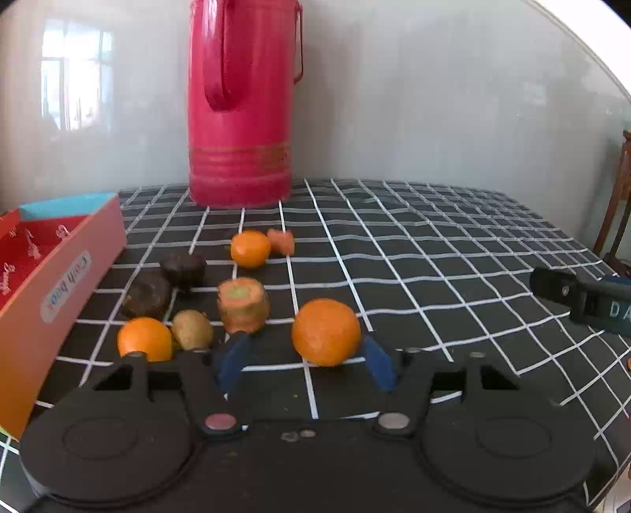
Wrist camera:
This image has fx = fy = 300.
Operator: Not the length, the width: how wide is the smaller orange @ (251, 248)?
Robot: 0.033 m
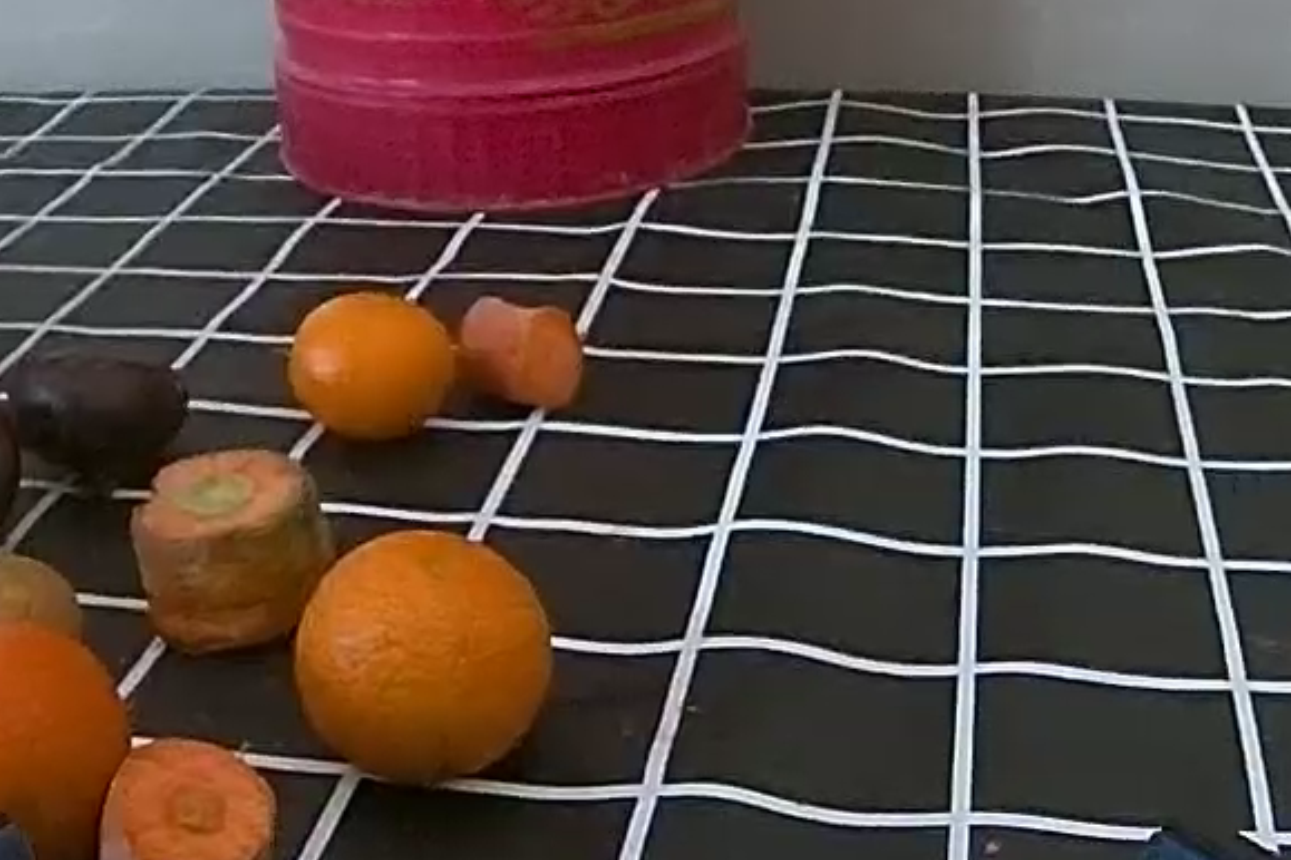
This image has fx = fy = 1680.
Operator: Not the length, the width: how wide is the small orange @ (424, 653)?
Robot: 0.038 m
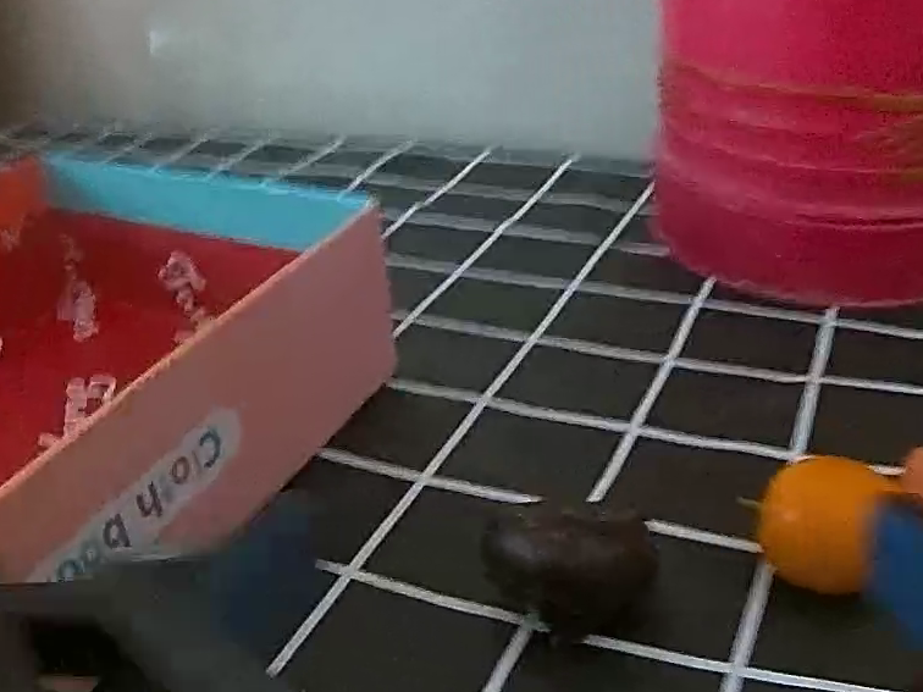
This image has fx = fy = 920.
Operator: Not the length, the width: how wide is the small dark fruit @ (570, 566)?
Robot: 0.034 m
